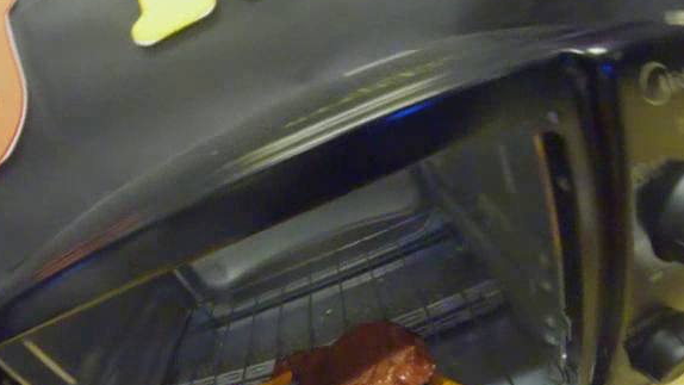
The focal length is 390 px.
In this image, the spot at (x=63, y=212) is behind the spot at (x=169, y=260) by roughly 35.1 centimetres.
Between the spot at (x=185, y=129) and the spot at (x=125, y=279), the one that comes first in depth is the spot at (x=125, y=279).
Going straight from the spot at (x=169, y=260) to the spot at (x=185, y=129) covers 40.1 centimetres.
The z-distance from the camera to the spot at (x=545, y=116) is 8.8 centimetres.
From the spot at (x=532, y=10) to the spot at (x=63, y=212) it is 73.9 centimetres.
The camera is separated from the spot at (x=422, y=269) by 27.0 centimetres.
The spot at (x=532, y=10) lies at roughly 43.4 centimetres from the camera.
